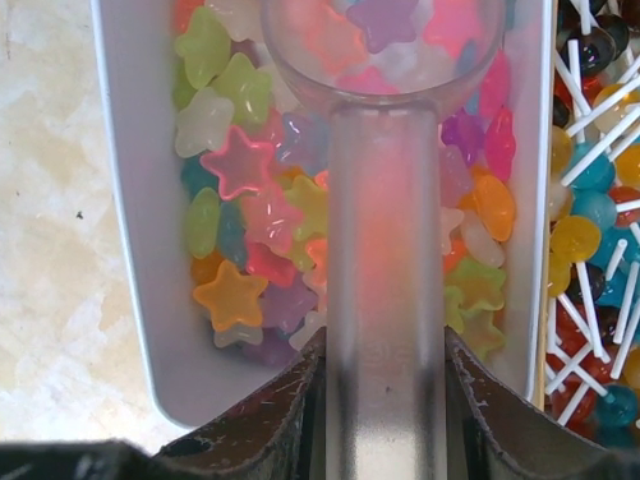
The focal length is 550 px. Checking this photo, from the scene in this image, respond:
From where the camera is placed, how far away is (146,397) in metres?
0.216

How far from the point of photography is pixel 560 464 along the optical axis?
0.063 metres

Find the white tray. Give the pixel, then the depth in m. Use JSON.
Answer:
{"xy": [118, 144], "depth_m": 0.137}

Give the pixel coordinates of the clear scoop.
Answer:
(383, 207)

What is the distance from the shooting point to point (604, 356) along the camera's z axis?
0.162 m

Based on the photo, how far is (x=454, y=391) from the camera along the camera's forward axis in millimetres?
102

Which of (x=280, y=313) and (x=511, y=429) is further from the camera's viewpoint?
(x=280, y=313)

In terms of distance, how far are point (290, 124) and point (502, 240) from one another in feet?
0.240

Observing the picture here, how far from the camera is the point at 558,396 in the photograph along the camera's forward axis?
0.171 metres

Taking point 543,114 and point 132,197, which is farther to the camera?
point 132,197

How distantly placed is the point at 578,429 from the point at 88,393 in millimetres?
177

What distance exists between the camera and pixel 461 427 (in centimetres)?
8.9

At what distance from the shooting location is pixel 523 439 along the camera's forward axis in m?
0.073

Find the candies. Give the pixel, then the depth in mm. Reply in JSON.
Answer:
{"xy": [245, 194], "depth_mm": 173}

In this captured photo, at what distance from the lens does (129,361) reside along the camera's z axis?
0.214m

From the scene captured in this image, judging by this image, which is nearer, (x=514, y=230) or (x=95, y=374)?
(x=514, y=230)

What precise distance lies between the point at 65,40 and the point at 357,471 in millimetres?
167

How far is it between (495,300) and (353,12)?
0.094m

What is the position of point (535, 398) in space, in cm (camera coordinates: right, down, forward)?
(5.6, 4.2, 13.6)

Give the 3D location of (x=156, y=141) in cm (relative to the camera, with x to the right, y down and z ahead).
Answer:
(-4.3, -2.6, 15.8)
